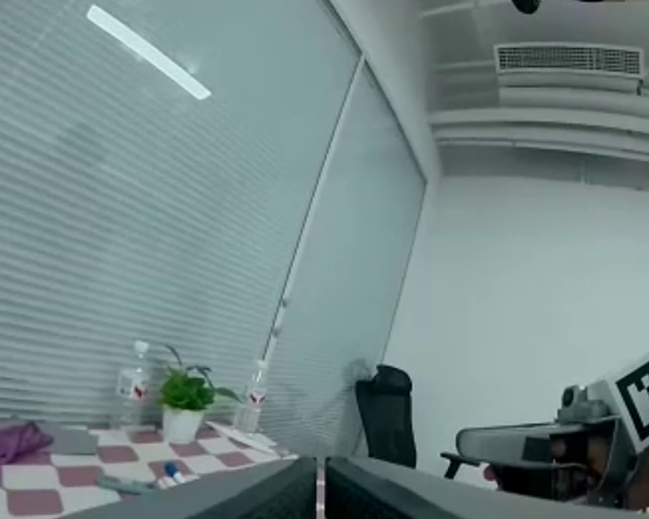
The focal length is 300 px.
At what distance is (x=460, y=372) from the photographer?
169.5 centimetres

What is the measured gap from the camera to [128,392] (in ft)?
1.753

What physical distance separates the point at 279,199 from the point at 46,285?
725mm

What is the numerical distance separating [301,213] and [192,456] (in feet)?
2.836

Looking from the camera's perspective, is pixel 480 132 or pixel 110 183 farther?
pixel 480 132

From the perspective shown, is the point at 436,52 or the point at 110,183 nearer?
the point at 110,183

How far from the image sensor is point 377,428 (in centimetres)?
147.1

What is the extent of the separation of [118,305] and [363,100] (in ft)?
4.442

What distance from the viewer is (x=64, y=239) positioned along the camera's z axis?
1.696 feet

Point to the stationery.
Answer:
[144, 482]

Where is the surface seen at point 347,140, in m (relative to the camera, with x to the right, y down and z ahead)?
(0.101, -0.534, 1.319)

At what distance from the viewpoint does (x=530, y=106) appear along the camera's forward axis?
1740mm

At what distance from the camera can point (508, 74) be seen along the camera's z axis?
164.3 cm

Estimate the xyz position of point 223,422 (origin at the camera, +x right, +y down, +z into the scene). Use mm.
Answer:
(-315, 500, 811)

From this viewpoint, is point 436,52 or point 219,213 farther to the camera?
point 436,52

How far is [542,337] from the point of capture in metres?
1.578

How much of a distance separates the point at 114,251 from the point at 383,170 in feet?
4.507

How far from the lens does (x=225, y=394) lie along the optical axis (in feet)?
2.259
